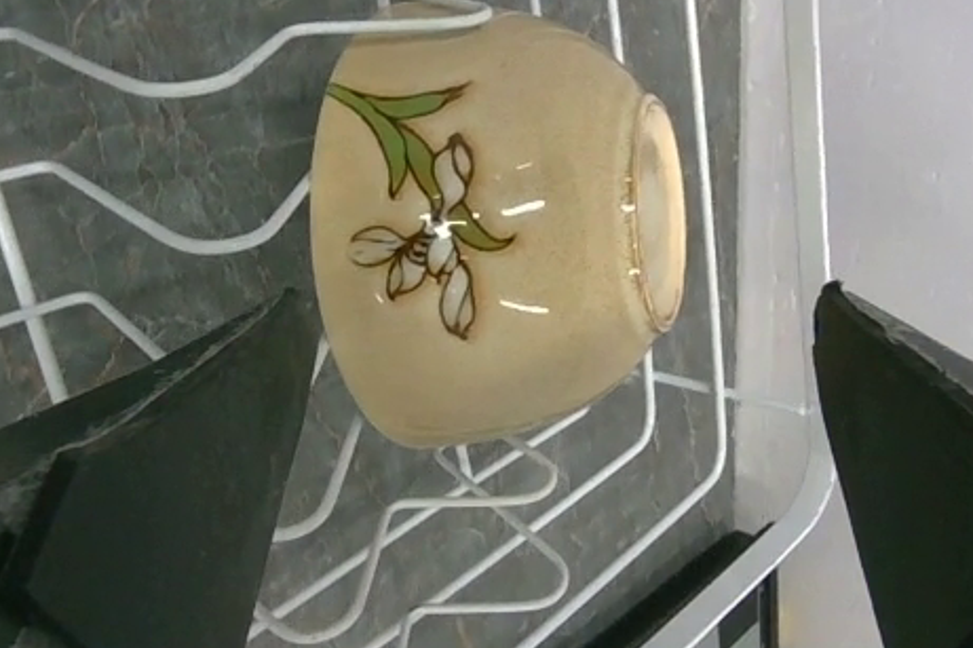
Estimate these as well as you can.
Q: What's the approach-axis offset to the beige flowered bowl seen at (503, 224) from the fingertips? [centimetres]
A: 2.8
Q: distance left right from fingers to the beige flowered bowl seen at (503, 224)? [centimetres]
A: 1.1 to the left
